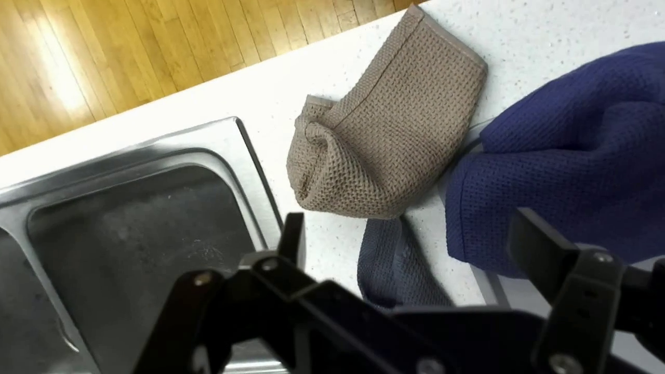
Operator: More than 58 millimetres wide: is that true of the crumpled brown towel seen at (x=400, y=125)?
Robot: yes
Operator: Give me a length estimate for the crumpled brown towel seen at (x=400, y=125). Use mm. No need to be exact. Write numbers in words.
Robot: one hundred ninety-five millimetres
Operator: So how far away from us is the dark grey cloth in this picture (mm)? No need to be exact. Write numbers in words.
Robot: three hundred ninety-nine millimetres
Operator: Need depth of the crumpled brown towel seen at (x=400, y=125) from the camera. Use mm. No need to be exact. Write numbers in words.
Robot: three hundred forty-seven millimetres
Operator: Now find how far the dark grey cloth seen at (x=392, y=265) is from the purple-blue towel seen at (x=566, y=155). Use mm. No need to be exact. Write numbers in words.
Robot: one hundred ninety-seven millimetres
